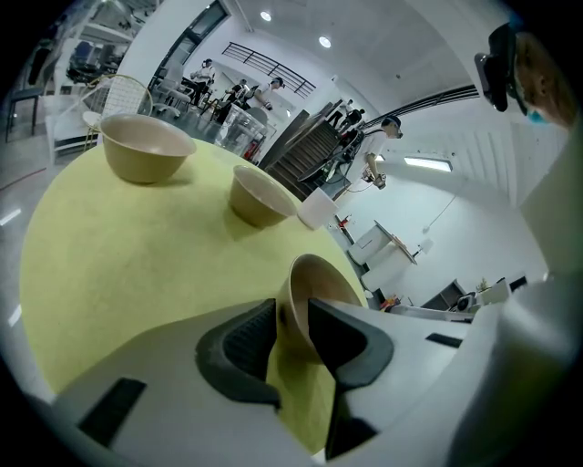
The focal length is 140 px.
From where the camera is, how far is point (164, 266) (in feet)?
0.27

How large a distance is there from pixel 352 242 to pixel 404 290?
1.82 m

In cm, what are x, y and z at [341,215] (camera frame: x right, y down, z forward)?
(161.6, -56.9, 428.8)

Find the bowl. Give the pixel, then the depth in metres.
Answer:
(320, 277), 0.143 metres

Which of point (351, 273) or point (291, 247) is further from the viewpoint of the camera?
point (351, 273)

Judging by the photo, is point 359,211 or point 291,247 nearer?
point 291,247

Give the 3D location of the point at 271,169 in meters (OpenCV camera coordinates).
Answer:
(-0.381, -1.217, 2.460)

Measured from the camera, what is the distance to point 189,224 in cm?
12.3

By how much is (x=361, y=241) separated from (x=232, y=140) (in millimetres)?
2443

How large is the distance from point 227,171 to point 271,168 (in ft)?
8.14

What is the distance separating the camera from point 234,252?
14.3 centimetres

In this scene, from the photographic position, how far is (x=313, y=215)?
351 mm

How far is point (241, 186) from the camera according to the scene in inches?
5.94

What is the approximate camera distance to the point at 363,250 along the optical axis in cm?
216.7

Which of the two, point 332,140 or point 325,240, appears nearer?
point 325,240

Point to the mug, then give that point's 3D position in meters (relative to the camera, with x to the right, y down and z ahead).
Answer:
[315,209], at (0.062, -0.061, 0.345)

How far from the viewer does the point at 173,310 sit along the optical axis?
0.07 m

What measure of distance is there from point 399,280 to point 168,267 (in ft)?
7.72

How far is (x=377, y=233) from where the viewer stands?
6.734ft
